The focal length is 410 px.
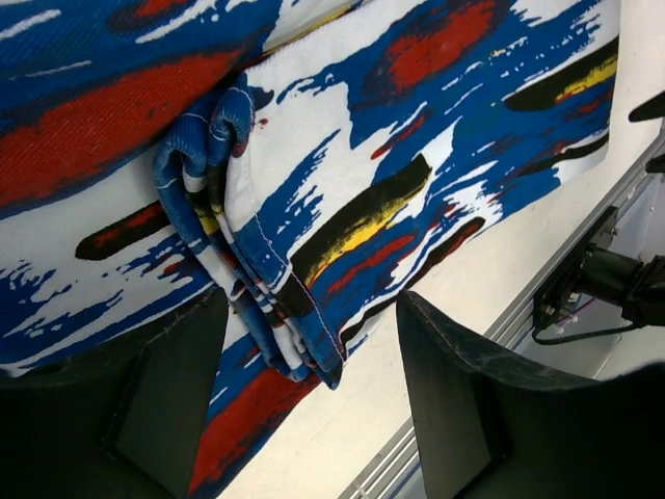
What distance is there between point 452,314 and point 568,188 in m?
0.207

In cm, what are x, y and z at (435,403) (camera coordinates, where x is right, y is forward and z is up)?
(2.6, 9.6, -3.5)

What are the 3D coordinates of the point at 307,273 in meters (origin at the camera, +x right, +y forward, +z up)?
(-0.008, 0.189, -0.009)

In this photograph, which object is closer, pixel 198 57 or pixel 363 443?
pixel 198 57

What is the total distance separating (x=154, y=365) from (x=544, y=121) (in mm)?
283

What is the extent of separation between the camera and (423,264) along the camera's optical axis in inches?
9.83

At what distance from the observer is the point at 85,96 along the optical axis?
0.101 meters

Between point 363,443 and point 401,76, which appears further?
point 363,443

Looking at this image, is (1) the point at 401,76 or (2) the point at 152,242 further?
(1) the point at 401,76

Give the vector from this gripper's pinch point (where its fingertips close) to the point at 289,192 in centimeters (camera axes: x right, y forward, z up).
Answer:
(-0.9, 2.1, 4.2)

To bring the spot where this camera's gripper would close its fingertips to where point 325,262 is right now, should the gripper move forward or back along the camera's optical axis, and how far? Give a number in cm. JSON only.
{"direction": "forward", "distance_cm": 4.8}

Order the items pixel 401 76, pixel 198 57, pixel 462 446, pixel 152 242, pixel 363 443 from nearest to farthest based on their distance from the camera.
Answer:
1. pixel 462 446
2. pixel 198 57
3. pixel 152 242
4. pixel 401 76
5. pixel 363 443

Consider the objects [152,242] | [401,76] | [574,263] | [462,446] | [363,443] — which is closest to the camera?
[462,446]

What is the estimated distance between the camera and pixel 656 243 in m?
0.746

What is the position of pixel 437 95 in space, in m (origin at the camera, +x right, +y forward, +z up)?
(0.060, 0.214, 0.083)

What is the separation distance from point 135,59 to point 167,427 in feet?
0.303

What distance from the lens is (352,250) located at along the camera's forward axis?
0.208 metres

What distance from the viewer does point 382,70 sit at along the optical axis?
0.587 ft

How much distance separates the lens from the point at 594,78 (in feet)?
0.894

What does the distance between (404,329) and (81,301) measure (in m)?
0.108

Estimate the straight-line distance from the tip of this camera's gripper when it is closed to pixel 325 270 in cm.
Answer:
5.0

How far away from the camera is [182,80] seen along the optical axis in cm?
11.7

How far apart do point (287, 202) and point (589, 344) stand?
826 mm

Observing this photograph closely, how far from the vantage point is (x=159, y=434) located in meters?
0.092

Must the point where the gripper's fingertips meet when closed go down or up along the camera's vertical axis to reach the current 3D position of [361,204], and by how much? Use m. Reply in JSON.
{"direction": "up", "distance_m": 0.041}

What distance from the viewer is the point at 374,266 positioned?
0.726 ft

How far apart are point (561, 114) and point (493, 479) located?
0.279 m
